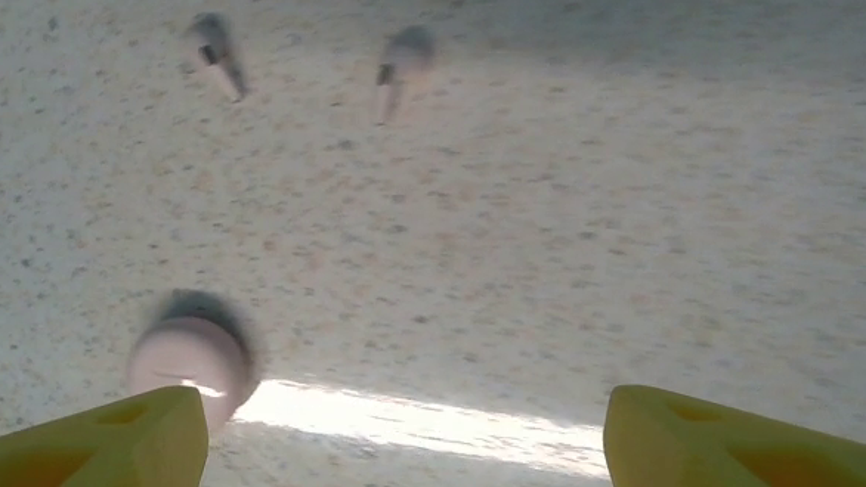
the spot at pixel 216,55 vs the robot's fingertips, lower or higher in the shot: higher
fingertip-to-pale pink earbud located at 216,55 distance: 17.5 centimeters
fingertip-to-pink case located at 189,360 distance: 15.7 centimeters
